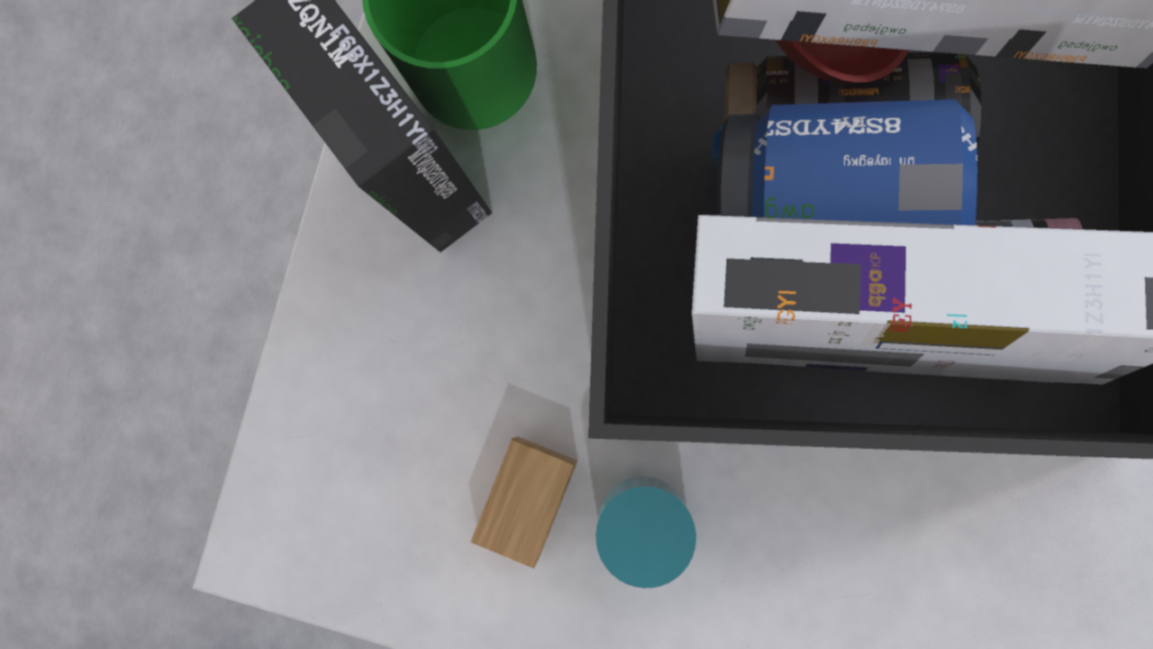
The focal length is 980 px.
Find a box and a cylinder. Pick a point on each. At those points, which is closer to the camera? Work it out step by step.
Box: at (364, 115), depth ≈ 40.4 cm
Cylinder: at (645, 533), depth ≈ 50.3 cm
Compare the depths: 40.4 < 50.3
Closer: box
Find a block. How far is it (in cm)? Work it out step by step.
Pixel: (523, 501)
Edge pixels: (502, 555), (545, 448)
Apparent size = √((545 − 502)² + (555 − 448)²) = 115 px
True size ≈ 6.3 cm
Depth = focal length × true size ÷ apparent size = 980 × 6.3 ÷ 115 = 53.7 cm
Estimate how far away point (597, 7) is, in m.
0.592
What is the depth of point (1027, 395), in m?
0.560
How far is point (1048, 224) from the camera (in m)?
0.494
